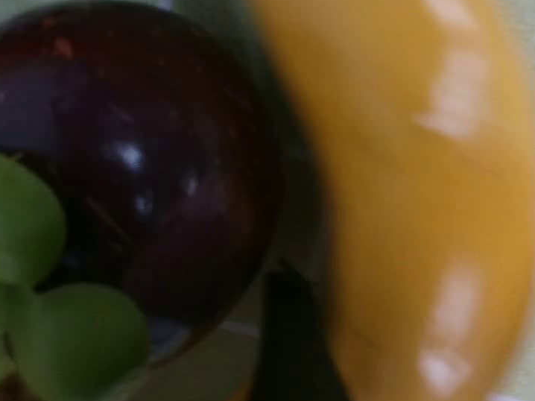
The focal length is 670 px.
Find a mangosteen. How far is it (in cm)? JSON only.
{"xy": [109, 150], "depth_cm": 8.9}
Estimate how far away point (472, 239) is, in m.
0.09
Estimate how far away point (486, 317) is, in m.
0.10
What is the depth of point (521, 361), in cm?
13.3
